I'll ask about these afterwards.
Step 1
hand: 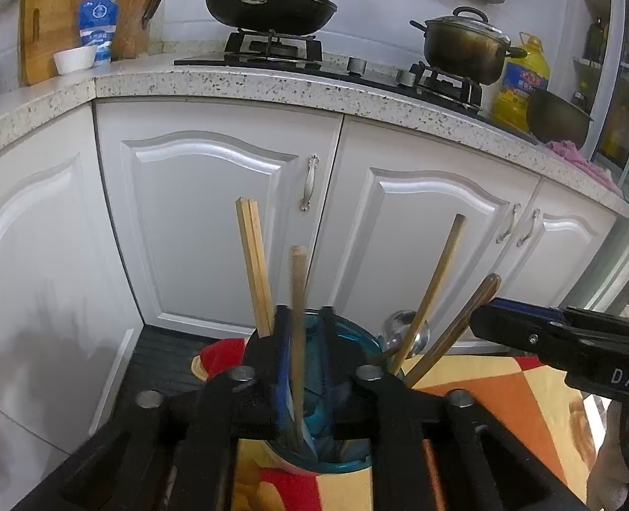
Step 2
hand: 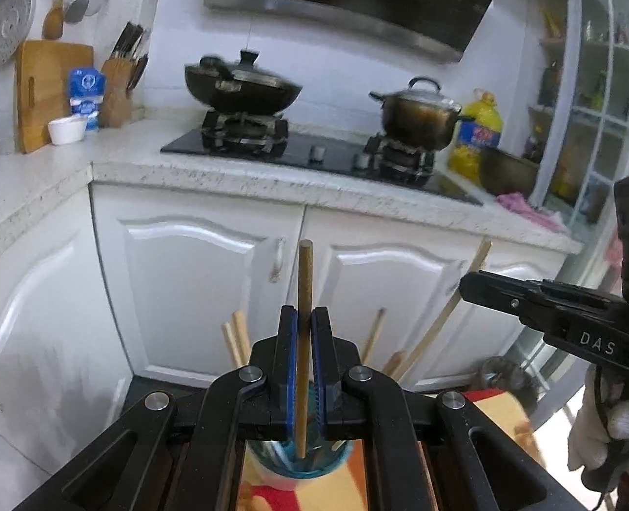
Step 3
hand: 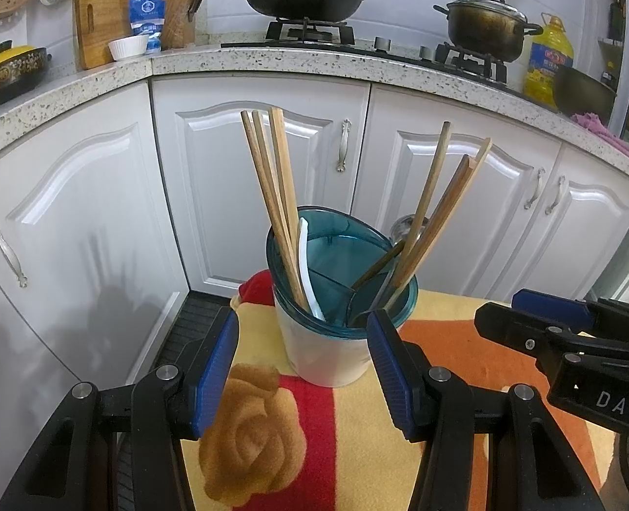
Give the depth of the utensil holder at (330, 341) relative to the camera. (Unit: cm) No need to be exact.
The scene depth at the utensil holder at (330, 341) is 20cm.
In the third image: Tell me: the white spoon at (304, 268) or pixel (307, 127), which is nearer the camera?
Between the white spoon at (304, 268) and pixel (307, 127), the one more in the foreground is the white spoon at (304, 268).
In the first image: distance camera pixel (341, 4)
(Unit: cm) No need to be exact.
Measured from the camera, pixel (341, 4) is 70cm away.
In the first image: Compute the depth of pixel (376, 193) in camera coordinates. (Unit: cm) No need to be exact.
The distance from the camera to pixel (376, 193) comes out to 53cm.
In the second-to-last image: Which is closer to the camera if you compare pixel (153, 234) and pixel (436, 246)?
Looking at pixel (153, 234) and pixel (436, 246), what sits nearer the lens is pixel (153, 234).
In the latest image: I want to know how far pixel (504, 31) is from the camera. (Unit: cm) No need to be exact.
The camera sees pixel (504, 31) at a depth of 48cm.
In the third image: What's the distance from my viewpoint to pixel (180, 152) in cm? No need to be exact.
The distance between the lens and pixel (180, 152) is 60cm.
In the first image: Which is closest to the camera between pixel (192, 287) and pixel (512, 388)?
Between pixel (192, 287) and pixel (512, 388), the one closer to the camera is pixel (512, 388).
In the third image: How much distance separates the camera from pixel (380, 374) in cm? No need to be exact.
Looking through the camera, pixel (380, 374) is about 10cm away.
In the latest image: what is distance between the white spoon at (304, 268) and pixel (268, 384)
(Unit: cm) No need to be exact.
The distance from the white spoon at (304, 268) to pixel (268, 384) is 13cm.
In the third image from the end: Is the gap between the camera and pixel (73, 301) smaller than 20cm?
No
